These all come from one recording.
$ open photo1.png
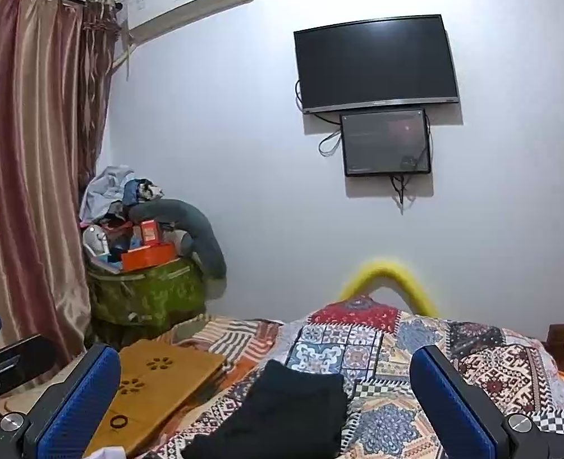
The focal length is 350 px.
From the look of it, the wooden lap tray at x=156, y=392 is 0.74m from the camera.
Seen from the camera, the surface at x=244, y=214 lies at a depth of 1.82m.
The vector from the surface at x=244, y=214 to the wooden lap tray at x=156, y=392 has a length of 1.18m.
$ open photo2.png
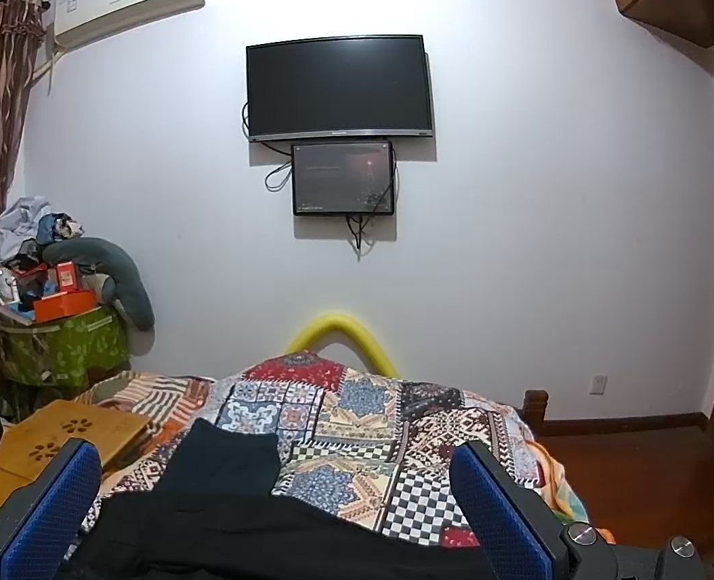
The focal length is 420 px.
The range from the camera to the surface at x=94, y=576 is 0.35m.
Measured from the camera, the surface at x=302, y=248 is 1.70m away.
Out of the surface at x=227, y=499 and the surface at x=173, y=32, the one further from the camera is the surface at x=173, y=32.
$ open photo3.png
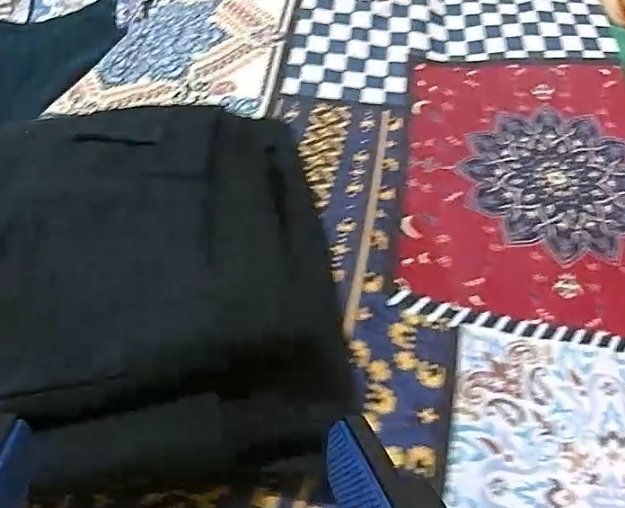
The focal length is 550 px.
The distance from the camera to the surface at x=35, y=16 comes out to 0.63m.
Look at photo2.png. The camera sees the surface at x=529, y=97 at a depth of 1.54m.
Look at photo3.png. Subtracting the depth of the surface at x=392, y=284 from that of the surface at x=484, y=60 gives 0.12m.
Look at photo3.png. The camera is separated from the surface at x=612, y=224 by 0.28m.
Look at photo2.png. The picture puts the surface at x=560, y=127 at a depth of 1.55m.
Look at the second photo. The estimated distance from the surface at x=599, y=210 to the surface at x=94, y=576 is 2.00m.
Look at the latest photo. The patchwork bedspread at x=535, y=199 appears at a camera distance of 0.30m.
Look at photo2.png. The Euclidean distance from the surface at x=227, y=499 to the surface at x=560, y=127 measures 1.79m.
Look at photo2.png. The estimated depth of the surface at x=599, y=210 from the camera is 1.60m.
